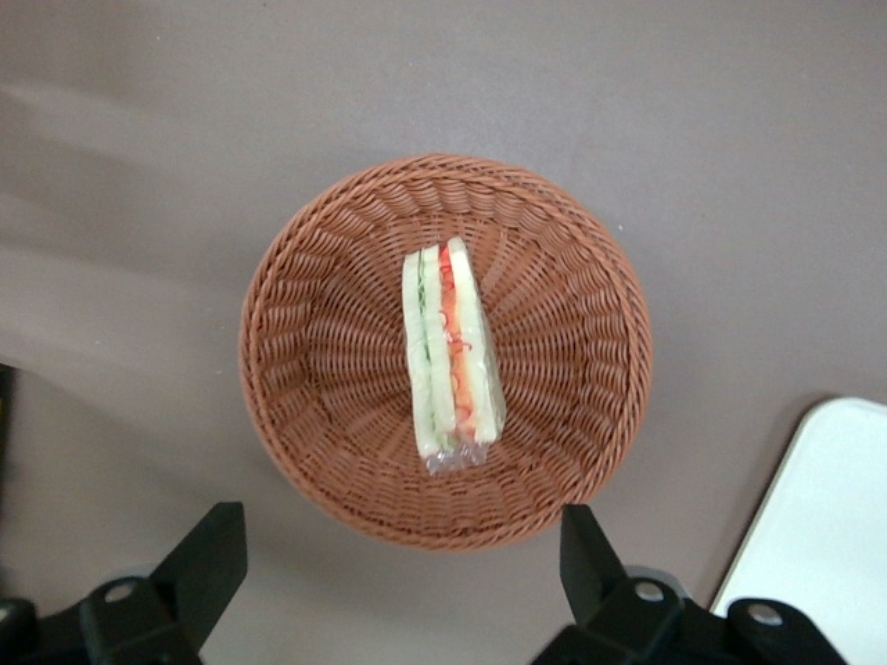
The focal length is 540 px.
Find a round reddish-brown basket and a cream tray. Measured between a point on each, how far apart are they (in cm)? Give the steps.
Round reddish-brown basket: pixel (305, 417), depth ≈ 42.5 cm
Cream tray: pixel (830, 525), depth ≈ 45.3 cm
Gap in the image plane ≈ 44.8 cm
Depth gap = 45.3 - 42.5 = 2.8 cm
Total distance = sqrt(gap in the image plane^2 + depth gap^2) = sqrt(44.8^2 + 2.8^2) = 44.9 cm
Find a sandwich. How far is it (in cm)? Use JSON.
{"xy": [452, 359], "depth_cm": 33.0}
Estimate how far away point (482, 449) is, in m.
0.32
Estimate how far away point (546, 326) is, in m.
0.41
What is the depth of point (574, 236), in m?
0.35
